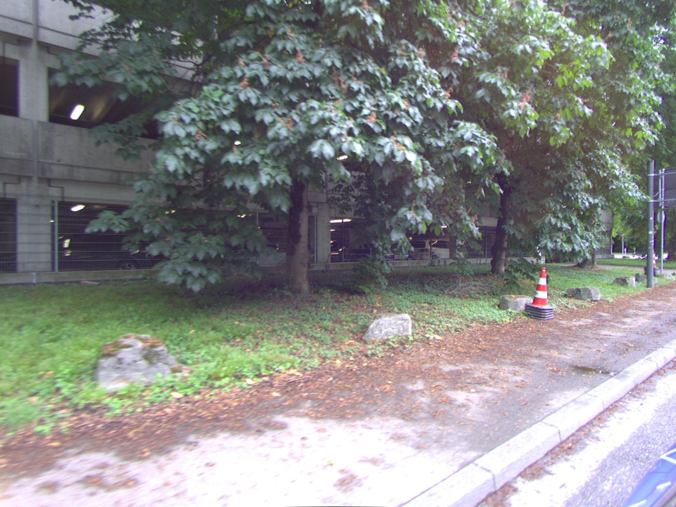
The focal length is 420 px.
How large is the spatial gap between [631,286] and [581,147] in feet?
18.8

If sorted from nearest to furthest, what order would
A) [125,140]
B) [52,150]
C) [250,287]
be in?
[125,140] < [250,287] < [52,150]

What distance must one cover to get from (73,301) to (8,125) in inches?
191

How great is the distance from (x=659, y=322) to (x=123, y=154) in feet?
30.9

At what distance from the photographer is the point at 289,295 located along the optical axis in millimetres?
7733

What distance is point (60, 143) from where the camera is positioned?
929cm

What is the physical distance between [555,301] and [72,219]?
16.6 m

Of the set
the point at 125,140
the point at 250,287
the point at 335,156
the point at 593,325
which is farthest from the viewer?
the point at 250,287

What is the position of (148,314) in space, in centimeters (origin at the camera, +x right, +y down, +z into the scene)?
(-267, 82, 593)

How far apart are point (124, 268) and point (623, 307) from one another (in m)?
11.7

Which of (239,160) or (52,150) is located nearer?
(239,160)

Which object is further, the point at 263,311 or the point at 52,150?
the point at 52,150

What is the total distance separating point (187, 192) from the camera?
5486mm

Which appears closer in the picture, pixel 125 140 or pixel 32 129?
pixel 125 140

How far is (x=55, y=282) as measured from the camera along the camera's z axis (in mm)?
9187

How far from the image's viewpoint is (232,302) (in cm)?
711

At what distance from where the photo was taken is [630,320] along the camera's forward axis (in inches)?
308

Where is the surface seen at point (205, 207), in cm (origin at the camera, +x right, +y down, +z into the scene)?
(-188, -63, 594)

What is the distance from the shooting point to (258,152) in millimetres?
4496

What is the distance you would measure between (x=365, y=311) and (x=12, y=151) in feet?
26.3

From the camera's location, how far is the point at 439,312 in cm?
768

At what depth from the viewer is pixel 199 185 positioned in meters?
5.70

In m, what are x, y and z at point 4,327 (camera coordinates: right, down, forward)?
(-3.80, 0.81, 4.78)
